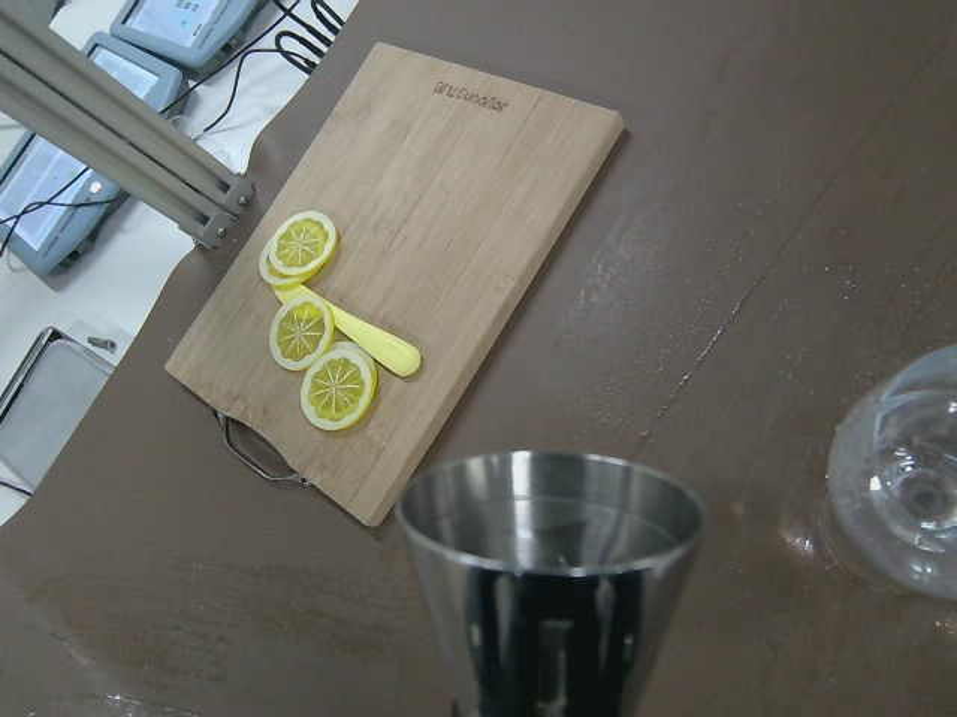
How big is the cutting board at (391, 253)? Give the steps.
True span ≈ 32.2 cm
Endpoints: (272, 446), (502, 77)
Span in the image = √((502 − 272)² + (446 − 77)²) = 435 px
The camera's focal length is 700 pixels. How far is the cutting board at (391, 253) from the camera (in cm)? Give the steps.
Depth = focal length × true span / span in the image = 700 × 32.2 / 435 = 51.8 cm
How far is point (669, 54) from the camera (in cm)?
49.5
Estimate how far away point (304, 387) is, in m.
0.49
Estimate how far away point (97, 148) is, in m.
0.49
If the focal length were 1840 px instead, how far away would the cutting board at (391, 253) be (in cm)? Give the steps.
Depth = focal length × true span / span in the image = 1840 × 32.2 / 435 = 136.2 cm
